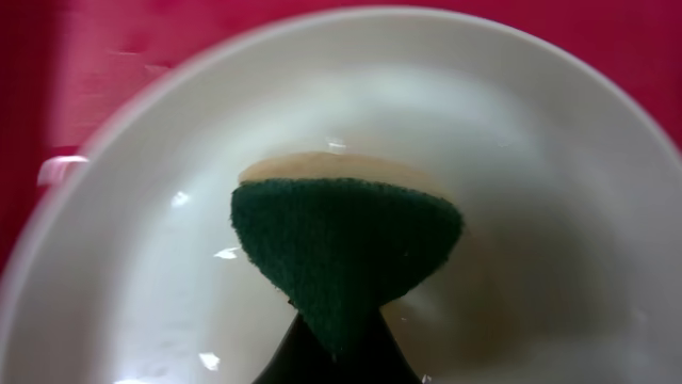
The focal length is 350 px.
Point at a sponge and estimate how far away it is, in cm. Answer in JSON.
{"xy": [346, 222], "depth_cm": 7.1}
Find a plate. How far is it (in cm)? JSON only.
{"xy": [427, 89], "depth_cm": 10.1}
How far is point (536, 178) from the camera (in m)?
0.104
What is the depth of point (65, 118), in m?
0.091
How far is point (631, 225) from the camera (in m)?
0.112
